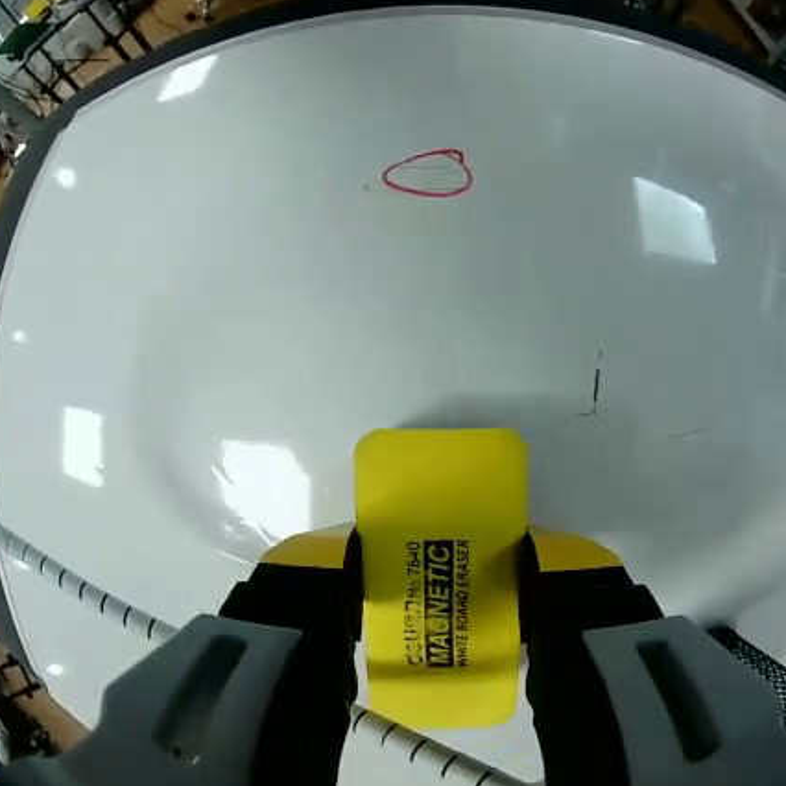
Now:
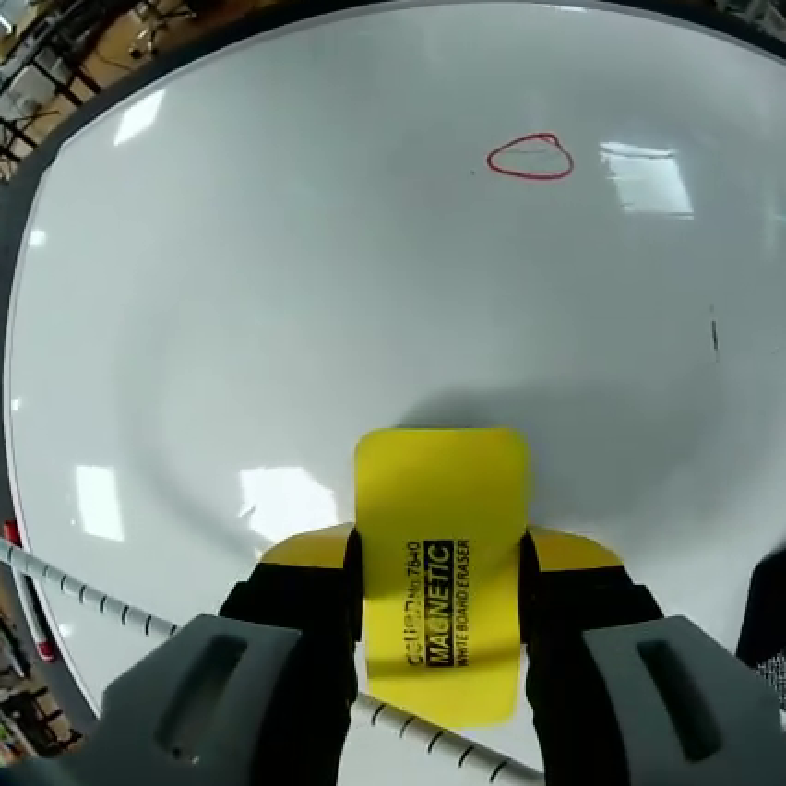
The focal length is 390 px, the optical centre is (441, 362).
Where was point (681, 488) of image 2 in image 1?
hidden
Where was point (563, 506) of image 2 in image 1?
hidden
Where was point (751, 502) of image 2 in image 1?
hidden
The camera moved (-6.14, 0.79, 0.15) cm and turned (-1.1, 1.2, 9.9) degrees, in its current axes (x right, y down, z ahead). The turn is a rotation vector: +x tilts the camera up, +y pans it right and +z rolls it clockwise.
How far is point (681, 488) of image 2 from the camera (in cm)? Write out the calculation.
Same point in image 1: hidden, so can't triangulate
Depth by eye ≈ 13.0 cm
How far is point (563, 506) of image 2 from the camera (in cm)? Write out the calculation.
Same point in image 1: hidden, so can't triangulate
Depth by eye ≈ 13.2 cm
